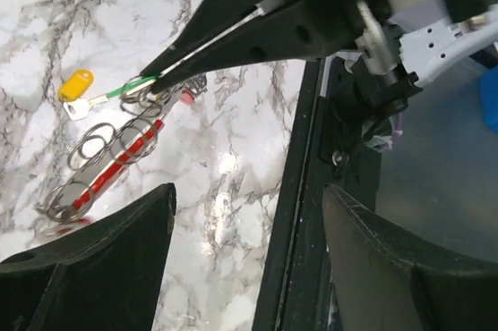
The along-axis distance from the fingertips to the yellow key works out to 241 millimeters.
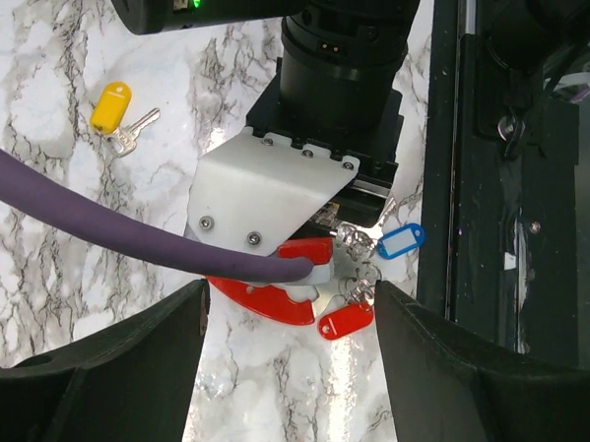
The along-axis distance from the fingertips to the yellow key works out to 216 millimeters.
